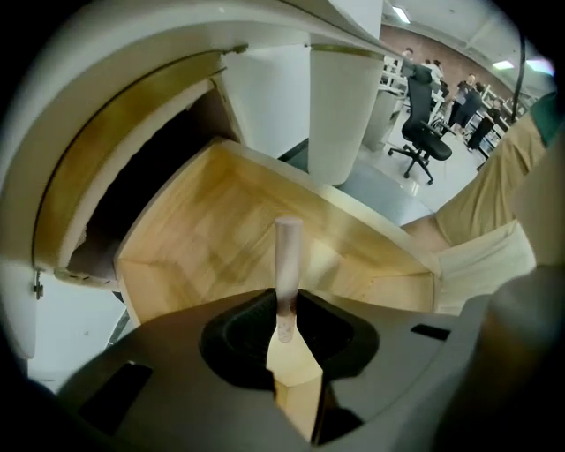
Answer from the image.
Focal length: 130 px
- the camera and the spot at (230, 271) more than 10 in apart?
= nope
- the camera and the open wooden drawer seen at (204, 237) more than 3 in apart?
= yep
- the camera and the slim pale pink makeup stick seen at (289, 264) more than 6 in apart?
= nope
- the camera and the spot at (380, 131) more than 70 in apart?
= nope
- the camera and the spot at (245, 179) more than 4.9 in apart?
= yep
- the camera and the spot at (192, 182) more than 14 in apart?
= nope
